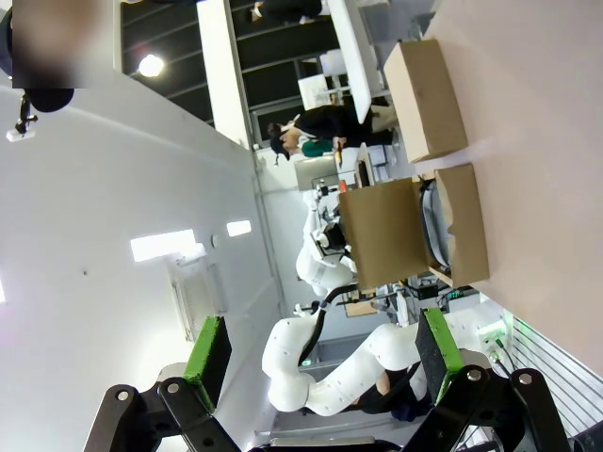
Which is nearer in depth, pixel [193, 255] or pixel [131, 263]?
Answer:
Pixel [131, 263].
So how far away from us is pixel [198, 231] in this picture (m)?
Answer:
3.48 meters.
From pixel [193, 255], how far is pixel [198, 231] (m)?
Answer:
0.34 meters.
What's the depth of pixel [134, 141] in this frame (m)?
Answer:
2.51 meters.
Could you estimate how far pixel [90, 352] is from the camera (m)?
Answer:
1.64 meters.
Is pixel [572, 287] in excess of 0.2 meters from the lens? Reply YES or NO.
Answer:
YES.
